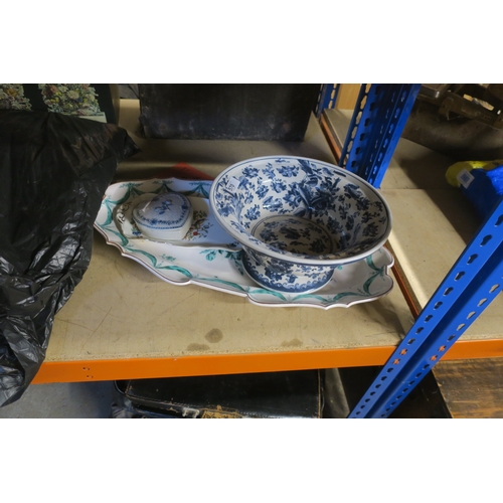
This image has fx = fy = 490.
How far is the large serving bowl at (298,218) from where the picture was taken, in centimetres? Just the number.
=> 89.9
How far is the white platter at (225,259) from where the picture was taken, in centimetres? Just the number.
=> 85.2
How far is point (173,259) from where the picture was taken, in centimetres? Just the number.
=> 84.1
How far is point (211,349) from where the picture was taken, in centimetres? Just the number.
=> 74.6
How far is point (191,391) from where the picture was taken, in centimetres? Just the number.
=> 100.8
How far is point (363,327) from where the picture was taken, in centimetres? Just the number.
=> 79.1
